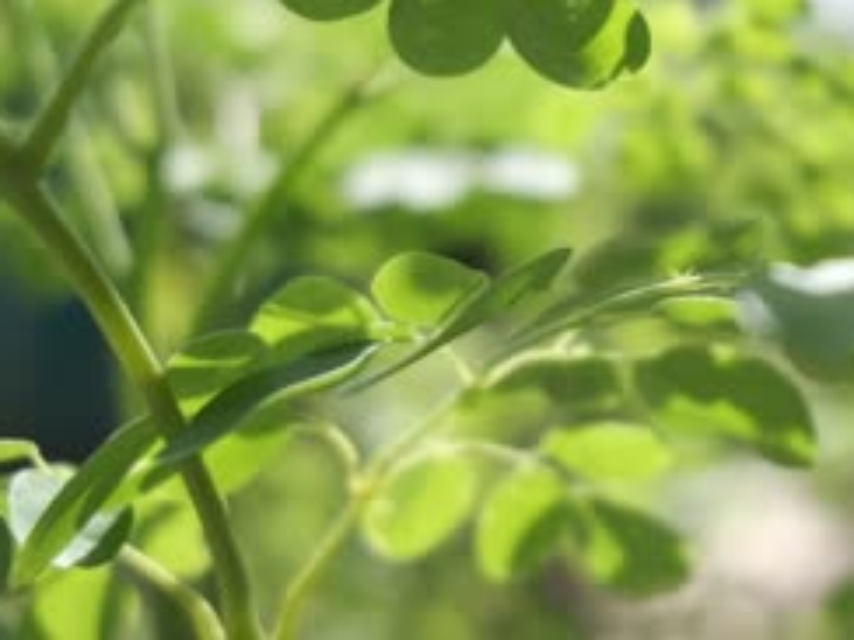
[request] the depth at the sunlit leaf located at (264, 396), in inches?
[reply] ~9.8 inches.
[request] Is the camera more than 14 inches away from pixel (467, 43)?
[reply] No.
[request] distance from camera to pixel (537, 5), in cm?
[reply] ~25.9 centimetres.
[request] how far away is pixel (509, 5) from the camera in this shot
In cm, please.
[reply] ~26.0 centimetres.
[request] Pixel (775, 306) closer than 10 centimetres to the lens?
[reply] No.
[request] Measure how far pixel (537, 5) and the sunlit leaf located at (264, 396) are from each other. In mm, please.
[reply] ~41 millimetres.
